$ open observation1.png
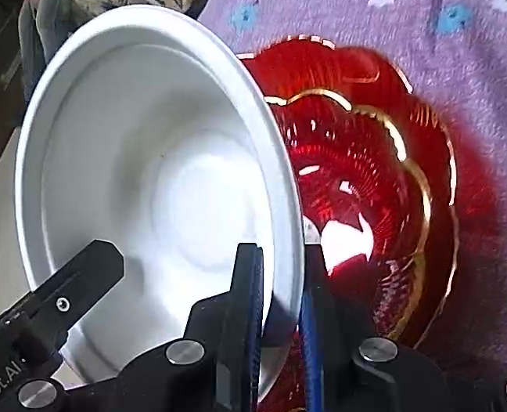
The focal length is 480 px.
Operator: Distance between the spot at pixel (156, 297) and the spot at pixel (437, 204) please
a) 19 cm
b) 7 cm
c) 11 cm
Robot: c) 11 cm
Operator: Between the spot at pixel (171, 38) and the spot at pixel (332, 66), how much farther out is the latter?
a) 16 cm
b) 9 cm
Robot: b) 9 cm
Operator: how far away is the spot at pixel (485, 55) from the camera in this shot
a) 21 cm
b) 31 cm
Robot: a) 21 cm
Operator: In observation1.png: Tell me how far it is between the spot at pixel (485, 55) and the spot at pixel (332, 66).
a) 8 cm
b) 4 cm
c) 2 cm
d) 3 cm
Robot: a) 8 cm
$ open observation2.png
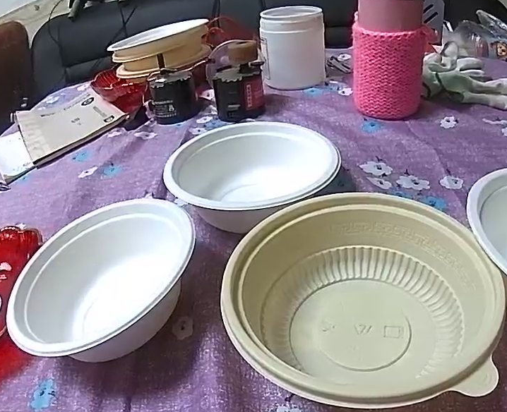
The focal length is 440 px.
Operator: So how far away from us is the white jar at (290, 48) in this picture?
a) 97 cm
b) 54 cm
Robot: b) 54 cm
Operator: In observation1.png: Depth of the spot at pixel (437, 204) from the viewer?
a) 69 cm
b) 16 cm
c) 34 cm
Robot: b) 16 cm
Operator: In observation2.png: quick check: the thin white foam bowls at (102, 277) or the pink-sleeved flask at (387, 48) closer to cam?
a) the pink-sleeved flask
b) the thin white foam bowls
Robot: b) the thin white foam bowls
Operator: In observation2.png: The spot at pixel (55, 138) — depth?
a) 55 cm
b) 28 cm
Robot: a) 55 cm
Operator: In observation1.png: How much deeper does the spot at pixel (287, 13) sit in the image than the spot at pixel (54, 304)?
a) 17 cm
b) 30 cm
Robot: a) 17 cm
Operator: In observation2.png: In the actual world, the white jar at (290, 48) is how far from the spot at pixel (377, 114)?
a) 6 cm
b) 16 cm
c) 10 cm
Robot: b) 16 cm
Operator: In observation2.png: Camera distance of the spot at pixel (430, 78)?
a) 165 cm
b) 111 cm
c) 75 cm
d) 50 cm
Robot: d) 50 cm
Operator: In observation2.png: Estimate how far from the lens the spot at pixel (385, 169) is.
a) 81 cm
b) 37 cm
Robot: b) 37 cm
